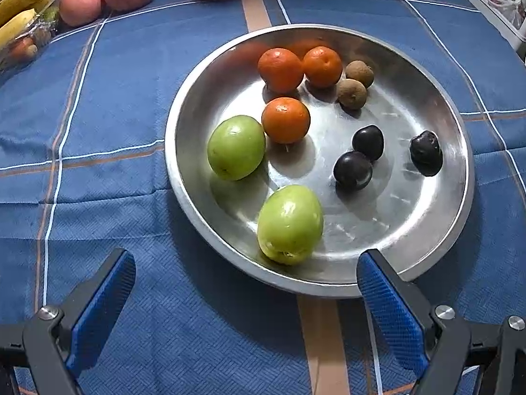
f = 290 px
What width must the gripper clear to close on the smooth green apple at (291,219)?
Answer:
~3.8 centimeters
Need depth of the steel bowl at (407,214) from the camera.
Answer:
~18.8 centimeters
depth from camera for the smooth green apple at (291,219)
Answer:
~15.8 centimeters
